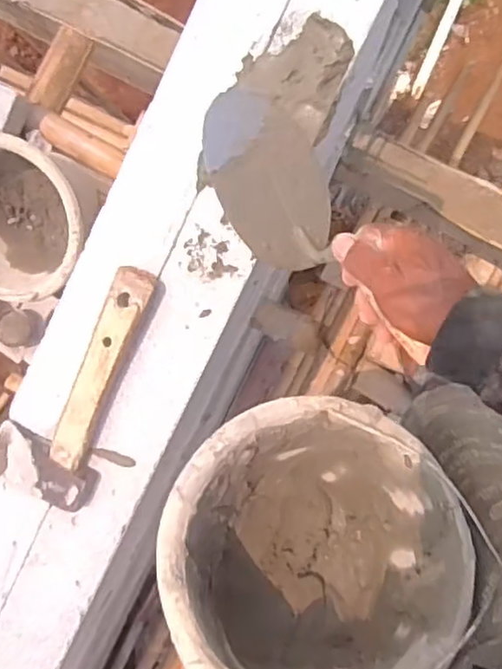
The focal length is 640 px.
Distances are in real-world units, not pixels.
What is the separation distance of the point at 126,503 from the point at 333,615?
229 millimetres

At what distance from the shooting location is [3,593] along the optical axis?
65.6 cm

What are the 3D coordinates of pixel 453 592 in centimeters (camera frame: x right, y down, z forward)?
(16.7, 21.2, 53.8)

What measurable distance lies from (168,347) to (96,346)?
2.54 inches

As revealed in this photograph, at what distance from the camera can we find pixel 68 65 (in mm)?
1128

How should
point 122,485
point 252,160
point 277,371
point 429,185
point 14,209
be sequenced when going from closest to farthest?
point 252,160 → point 122,485 → point 14,209 → point 277,371 → point 429,185

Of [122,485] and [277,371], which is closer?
[122,485]

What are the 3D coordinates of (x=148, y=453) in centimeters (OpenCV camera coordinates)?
(-9.6, 11.1, 62.2)

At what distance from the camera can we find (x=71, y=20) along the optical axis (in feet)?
5.640

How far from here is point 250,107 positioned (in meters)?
0.467

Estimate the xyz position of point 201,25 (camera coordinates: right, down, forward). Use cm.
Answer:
(-4.4, -27.6, 55.9)

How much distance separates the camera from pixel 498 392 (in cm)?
38.4

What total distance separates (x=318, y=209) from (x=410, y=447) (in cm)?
22.8

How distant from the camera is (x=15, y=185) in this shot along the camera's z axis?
1052 millimetres

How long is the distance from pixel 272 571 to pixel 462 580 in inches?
8.00

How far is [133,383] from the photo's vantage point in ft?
2.034

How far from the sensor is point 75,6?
1.695 metres

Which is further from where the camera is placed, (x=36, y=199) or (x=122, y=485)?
(x=36, y=199)

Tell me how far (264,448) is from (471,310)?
0.267 m

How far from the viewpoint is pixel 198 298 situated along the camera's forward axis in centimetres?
59.3

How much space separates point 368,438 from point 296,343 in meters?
0.659

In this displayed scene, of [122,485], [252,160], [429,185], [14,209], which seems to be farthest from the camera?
[429,185]
